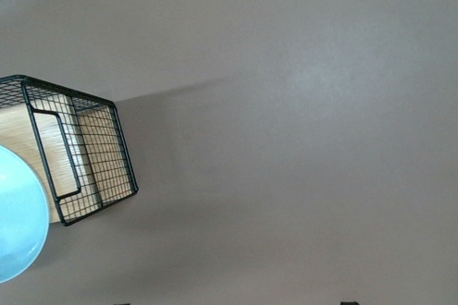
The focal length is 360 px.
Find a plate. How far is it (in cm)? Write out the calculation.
Pixel: (5, 210)
Edge pixels: (5, 148), (5, 281)
Size in pixels = 281 − 148 = 133 px
Actual size ≈ 16.8 cm
Distance = focal length × actual size / size in pixels = 360 × 16.8 / 133 = 45.5 cm
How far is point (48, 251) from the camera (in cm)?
62.3
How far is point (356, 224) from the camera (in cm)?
62.4
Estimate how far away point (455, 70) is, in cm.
59.4
